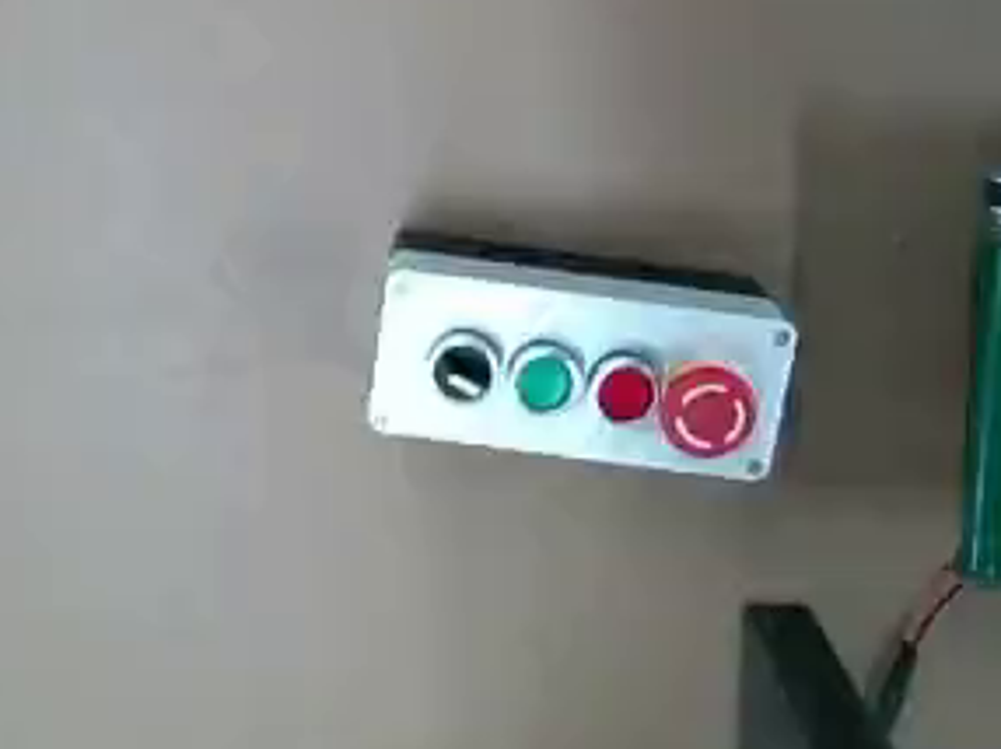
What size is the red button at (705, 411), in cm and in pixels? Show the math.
Actual size ≈ 3.8 cm
Edge pixels: (663, 411), (757, 411)
Apparent size = 757 - 663 = 94 px
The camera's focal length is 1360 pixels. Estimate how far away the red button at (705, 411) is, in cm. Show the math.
Depth = focal length × actual size / apparent size = 1360 × 3.8 / 94 = 55.0 cm
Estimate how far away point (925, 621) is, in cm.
65.3
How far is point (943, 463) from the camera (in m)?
0.640
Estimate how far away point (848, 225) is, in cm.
61.6
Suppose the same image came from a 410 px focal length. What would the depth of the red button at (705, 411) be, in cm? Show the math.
Depth = focal length × actual size / apparent size = 410 × 3.8 / 94 = 16.6 cm
